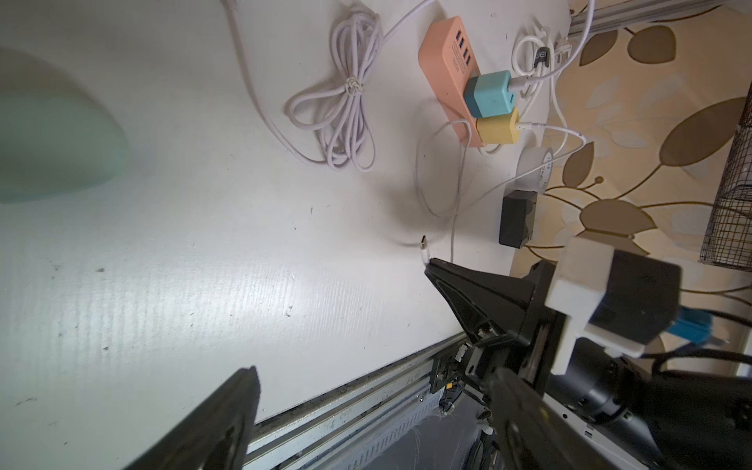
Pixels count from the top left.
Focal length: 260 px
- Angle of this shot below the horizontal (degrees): 43
